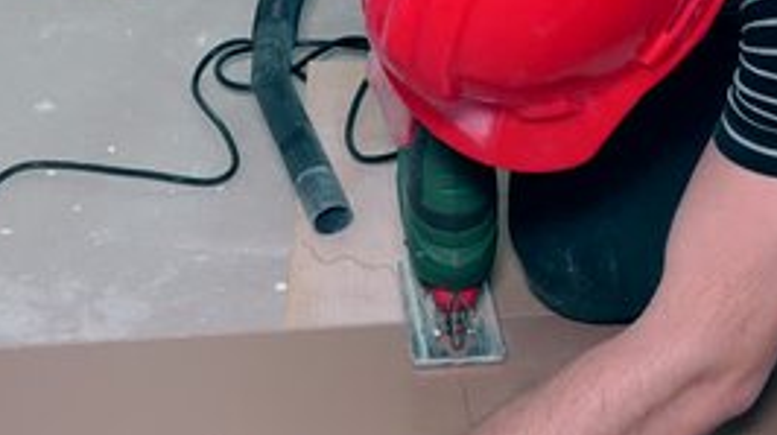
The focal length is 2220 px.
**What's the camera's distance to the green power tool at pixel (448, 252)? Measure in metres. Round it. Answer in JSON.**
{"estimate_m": 1.4}

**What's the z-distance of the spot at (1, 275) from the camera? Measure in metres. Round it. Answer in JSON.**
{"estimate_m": 1.6}

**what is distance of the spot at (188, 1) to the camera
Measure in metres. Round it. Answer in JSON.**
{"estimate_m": 1.9}

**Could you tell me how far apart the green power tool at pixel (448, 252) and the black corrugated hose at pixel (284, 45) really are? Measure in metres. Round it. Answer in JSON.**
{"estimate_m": 0.4}

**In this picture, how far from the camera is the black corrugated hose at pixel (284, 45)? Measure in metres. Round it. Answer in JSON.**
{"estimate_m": 1.8}

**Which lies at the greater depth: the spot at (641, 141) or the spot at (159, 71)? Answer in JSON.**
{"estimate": "spot at (159, 71)"}

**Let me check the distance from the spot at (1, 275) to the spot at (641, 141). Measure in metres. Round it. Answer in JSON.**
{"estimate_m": 0.5}

